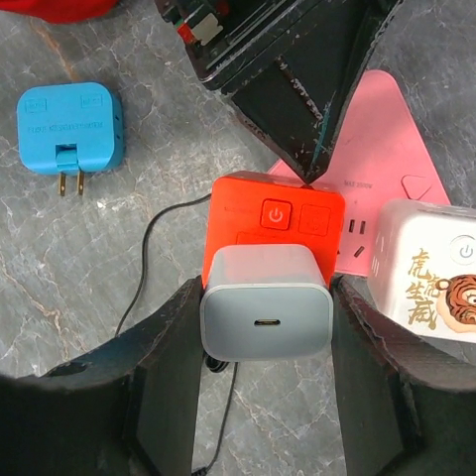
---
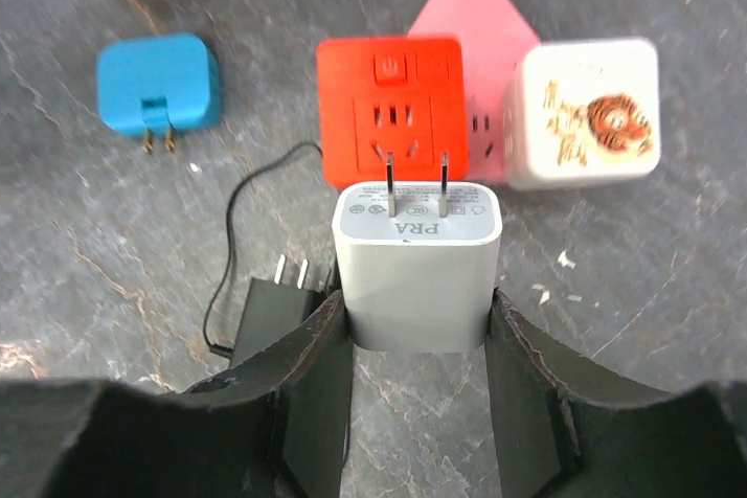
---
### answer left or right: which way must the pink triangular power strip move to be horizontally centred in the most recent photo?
Left

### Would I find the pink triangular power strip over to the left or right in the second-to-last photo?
Right

